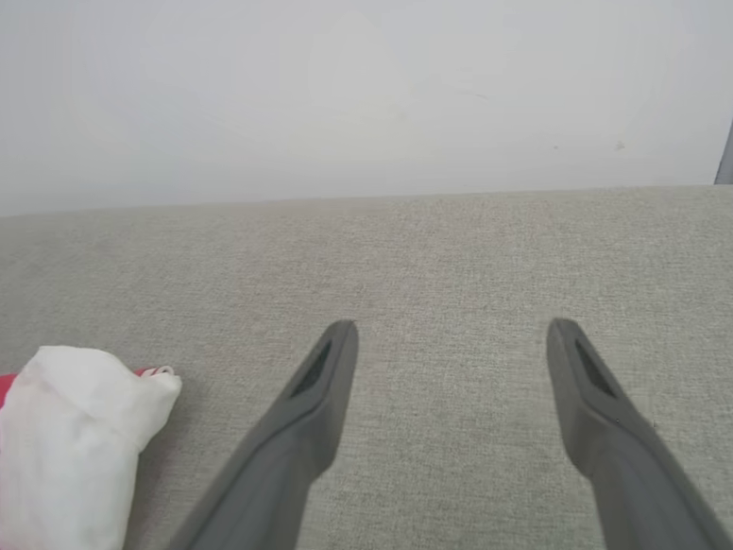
The surface at x=139, y=327 or the surface at x=82, y=355: which one is nearer the camera? -> surface at x=82, y=355
The surface at x=398, y=259 or the surface at x=497, y=46: which one is nearer the camera? -> surface at x=398, y=259
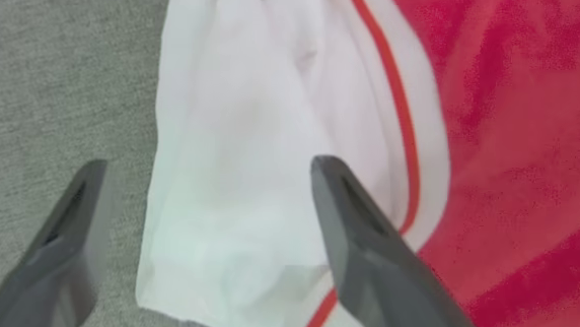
The surface at x=459, y=2 or the surface at x=131, y=194: which one is nearer the camera? -> surface at x=459, y=2
